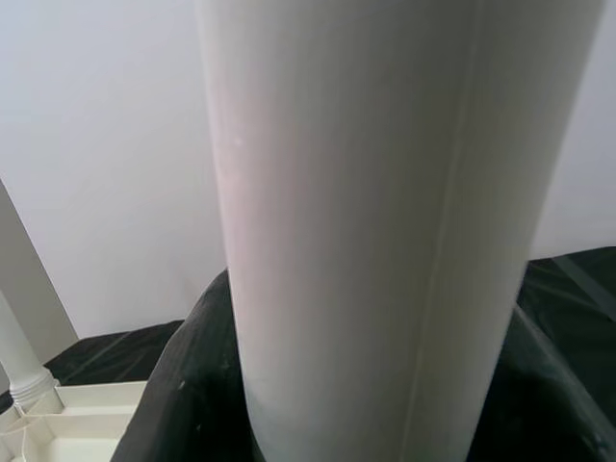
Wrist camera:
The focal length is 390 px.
Tell me the distance between the point at x=608, y=300 and the white tube at x=386, y=221.
Just about 530 mm.
Which is at less depth: the point at x=608, y=300 or the white tube at x=386, y=221?
That's the white tube at x=386, y=221.
The point at x=293, y=125 is less than 30 mm from camera, true?
no
How far away does the point at x=56, y=397 sit from the point where this was shot?
Depth: 476 mm.
What is the Euclidean distance between the point at x=389, y=114 and the point at x=306, y=196?
Just about 14 mm.
What distance is there between the point at x=284, y=142 and the point at x=472, y=436?
Around 55 mm.
depth of the point at x=284, y=142
Around 48 mm.
In this picture, how far from the camera is the point at x=306, y=196?
It's roughly 49 mm from the lens.
